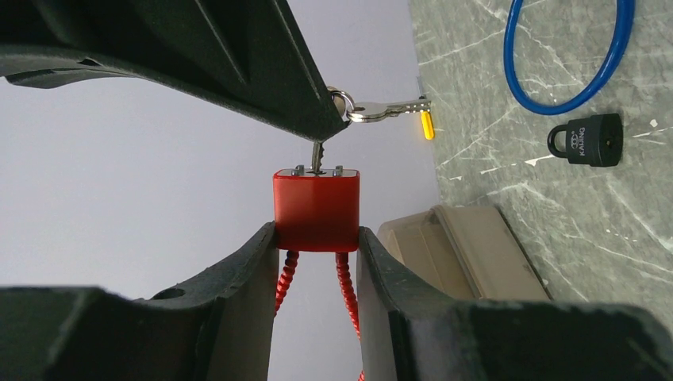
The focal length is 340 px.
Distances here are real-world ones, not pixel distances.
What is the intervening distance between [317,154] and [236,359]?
0.080 m

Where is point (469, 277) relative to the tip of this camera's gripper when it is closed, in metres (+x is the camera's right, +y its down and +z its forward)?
(0.196, 0.103, 0.336)

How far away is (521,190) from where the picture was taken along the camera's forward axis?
1.717 ft

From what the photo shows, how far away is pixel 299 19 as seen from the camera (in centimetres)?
74.4

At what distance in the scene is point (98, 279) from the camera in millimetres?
588

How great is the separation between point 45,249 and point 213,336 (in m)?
0.702

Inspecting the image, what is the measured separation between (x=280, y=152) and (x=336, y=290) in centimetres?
30.7

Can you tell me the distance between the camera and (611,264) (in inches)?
15.60

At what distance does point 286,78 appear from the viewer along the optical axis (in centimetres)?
11.8

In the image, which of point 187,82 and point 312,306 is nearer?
point 187,82

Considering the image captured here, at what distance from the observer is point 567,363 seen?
0.030m

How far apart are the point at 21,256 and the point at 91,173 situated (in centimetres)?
17.4

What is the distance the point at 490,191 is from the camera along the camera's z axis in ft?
1.960

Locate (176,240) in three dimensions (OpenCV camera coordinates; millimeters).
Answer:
(-291, 87, 624)

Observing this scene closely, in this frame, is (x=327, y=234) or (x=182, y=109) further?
(x=182, y=109)

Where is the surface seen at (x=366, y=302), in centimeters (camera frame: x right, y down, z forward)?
(0.9, 3.2, 10.1)

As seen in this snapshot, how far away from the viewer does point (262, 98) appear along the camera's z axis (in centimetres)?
11.9

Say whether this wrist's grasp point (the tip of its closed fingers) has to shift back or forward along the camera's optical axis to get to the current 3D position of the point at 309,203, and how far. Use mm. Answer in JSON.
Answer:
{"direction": "back", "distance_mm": 20}

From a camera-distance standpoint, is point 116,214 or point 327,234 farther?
point 116,214

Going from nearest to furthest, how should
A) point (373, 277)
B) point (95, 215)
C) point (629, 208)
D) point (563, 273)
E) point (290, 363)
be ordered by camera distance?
point (373, 277), point (629, 208), point (563, 273), point (95, 215), point (290, 363)

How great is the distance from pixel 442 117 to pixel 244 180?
428 millimetres

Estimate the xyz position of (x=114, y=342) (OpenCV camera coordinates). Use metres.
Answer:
(-0.026, 0.017, 0.039)

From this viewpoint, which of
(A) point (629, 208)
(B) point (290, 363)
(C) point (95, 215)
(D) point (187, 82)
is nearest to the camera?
(D) point (187, 82)

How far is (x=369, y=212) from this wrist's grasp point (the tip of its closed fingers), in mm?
601

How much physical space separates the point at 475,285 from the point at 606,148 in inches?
9.08

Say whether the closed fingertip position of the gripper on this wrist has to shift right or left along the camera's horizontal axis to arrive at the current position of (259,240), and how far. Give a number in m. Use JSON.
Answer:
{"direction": "left", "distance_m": 0.020}

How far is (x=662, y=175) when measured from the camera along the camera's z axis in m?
0.334
